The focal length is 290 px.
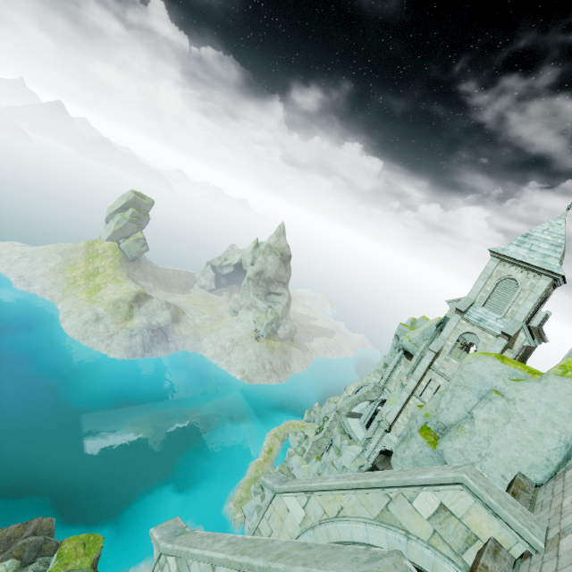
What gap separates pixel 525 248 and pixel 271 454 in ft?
150

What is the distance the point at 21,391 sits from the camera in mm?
46719

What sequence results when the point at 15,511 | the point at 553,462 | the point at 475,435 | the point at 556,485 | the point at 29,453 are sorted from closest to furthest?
the point at 556,485
the point at 553,462
the point at 475,435
the point at 15,511
the point at 29,453

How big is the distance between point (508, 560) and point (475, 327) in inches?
991

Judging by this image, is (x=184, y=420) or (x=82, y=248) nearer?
(x=184, y=420)

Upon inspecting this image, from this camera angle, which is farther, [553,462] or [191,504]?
[191,504]

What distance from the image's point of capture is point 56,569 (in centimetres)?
2481

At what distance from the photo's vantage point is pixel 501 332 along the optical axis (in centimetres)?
2517

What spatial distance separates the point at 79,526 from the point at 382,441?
3569cm

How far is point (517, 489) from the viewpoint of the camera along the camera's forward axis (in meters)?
8.24

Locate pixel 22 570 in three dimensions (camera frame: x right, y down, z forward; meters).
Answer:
(-22.61, 24.45, 24.56)

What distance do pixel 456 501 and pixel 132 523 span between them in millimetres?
42294

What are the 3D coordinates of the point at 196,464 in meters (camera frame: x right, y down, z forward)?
(-14.12, 28.04, 44.97)

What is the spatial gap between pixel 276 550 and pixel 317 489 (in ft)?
14.6

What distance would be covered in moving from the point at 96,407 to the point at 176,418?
13.2 m

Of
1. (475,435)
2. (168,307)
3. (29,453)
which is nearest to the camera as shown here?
(475,435)

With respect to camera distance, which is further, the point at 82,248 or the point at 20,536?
the point at 82,248

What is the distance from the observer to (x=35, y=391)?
156ft

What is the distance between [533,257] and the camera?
999 inches

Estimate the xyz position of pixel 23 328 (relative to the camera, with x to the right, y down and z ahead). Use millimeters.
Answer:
(-52251, 8456, 56969)

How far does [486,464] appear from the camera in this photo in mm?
9836

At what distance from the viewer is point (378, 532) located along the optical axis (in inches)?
307

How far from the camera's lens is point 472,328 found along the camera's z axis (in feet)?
89.3
